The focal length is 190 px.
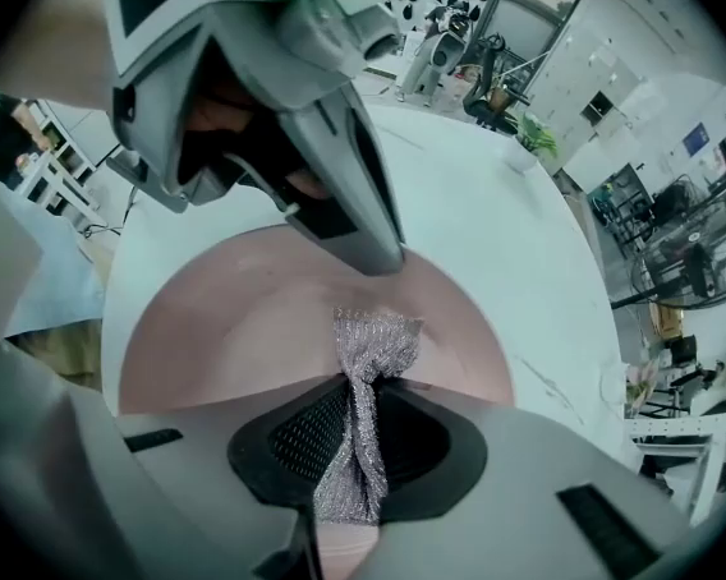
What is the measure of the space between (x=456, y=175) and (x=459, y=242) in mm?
105

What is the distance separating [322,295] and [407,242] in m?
0.09

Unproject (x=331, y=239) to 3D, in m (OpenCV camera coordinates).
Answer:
(-0.013, -0.021, 0.079)

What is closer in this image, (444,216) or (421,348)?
(421,348)

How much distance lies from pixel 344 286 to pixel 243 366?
90mm

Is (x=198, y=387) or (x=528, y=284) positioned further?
(x=528, y=284)

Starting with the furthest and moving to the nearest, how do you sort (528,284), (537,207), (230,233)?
(537,207)
(528,284)
(230,233)

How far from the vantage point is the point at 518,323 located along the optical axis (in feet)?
0.51

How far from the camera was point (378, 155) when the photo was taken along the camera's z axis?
9.1 cm

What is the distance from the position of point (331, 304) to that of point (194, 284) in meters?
0.09

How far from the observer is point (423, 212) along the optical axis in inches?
6.86

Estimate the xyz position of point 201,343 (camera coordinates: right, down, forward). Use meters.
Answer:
(-0.111, 0.038, 0.108)

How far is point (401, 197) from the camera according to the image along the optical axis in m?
0.18

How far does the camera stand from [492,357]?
0.11 m

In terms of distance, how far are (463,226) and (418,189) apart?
6.1cm

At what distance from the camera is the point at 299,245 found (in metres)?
0.12

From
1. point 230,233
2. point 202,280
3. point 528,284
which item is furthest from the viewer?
point 528,284

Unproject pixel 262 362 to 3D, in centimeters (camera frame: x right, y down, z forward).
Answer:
(-6.8, 4.9, 11.8)

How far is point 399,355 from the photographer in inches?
3.94

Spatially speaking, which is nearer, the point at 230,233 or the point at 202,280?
the point at 202,280

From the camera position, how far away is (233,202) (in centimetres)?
14.9

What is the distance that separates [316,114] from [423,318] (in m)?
0.12

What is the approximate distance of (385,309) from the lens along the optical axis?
5.27 inches
